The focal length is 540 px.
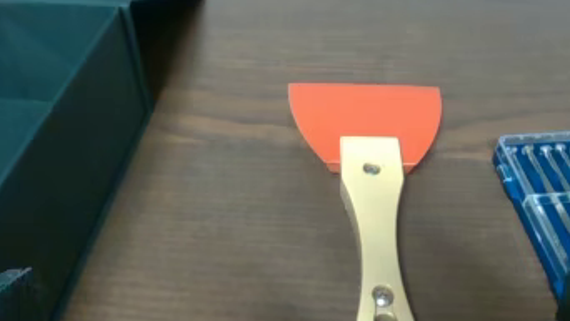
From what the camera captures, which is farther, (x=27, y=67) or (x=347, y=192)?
(x=27, y=67)

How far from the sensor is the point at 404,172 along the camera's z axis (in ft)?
0.999

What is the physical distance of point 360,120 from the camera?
0.326 meters

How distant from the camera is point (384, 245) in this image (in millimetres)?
264

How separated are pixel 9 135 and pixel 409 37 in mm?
288

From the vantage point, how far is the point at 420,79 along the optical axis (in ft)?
1.226

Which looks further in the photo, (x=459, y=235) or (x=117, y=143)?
(x=117, y=143)

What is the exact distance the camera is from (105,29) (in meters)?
0.279

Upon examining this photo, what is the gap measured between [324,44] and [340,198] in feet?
0.489

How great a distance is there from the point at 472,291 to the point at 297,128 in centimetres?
14.1

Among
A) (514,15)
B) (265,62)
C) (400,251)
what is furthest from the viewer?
(514,15)

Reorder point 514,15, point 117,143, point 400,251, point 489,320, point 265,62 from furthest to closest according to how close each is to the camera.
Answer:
point 514,15
point 265,62
point 117,143
point 400,251
point 489,320

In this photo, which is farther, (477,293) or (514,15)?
(514,15)

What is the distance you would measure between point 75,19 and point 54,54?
3.4 centimetres

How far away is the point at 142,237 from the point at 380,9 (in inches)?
10.70

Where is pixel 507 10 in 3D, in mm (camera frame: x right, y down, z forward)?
(184, -124, 434)

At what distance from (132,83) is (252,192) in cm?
9.5

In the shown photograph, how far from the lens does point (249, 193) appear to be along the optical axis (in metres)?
0.306

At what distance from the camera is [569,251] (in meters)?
0.266

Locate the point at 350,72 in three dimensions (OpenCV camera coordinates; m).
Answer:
(0.047, -0.063, 0.381)

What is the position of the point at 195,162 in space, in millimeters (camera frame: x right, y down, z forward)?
(-52, 1, 322)

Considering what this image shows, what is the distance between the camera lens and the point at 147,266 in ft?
0.899

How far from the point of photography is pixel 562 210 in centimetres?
27.9
